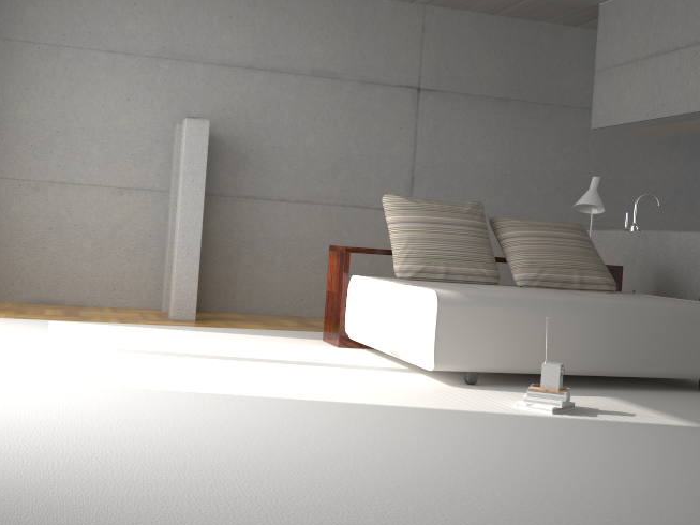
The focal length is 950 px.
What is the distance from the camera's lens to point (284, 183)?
8994 millimetres

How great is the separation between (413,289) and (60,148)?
168 inches

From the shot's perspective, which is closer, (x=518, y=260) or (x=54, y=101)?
(x=518, y=260)

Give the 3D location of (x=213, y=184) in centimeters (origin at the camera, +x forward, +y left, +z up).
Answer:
(879, 127, 73)

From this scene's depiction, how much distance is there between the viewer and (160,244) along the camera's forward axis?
28.4 feet

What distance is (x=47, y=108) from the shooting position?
8.31 meters

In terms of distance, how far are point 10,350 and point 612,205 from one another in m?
6.76

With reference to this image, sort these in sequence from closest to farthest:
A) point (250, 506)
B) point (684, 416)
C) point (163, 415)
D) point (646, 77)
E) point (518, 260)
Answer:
point (250, 506)
point (163, 415)
point (684, 416)
point (518, 260)
point (646, 77)

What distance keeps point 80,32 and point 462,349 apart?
504 centimetres

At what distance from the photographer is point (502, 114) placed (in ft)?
31.6

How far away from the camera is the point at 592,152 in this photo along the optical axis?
9.97 m

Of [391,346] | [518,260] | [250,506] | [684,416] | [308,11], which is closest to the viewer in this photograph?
[250,506]

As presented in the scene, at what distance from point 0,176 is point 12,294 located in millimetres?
1044

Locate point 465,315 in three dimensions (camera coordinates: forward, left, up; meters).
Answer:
(5.25, -0.64, -0.29)

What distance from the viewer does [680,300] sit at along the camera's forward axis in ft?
21.0

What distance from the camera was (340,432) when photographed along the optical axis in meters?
3.79

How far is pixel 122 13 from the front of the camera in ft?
27.8

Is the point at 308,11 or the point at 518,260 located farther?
the point at 308,11

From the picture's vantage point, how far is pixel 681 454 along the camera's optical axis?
3.87 meters

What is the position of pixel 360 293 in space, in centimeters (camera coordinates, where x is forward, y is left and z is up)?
(639, -7, -20)

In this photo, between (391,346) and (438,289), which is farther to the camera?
(391,346)

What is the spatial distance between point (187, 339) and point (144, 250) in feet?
7.55

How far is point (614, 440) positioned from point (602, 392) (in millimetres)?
1452
